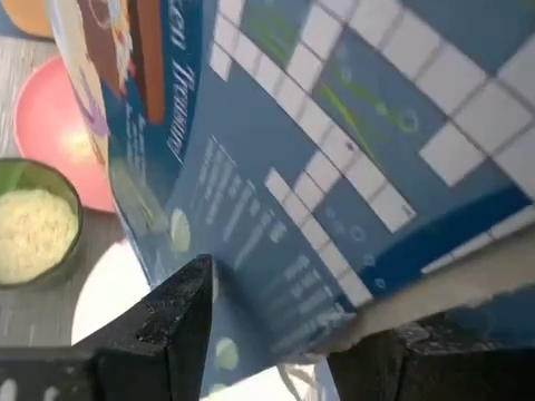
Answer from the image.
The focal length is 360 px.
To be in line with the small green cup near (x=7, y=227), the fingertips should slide 17.5 cm left.
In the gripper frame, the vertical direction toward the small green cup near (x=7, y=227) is down.
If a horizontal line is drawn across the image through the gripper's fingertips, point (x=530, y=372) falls below it.
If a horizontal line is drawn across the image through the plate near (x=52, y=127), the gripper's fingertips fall below it.
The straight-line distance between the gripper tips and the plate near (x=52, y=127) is 33.0 cm.
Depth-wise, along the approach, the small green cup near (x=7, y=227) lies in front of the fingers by 14.1 cm.
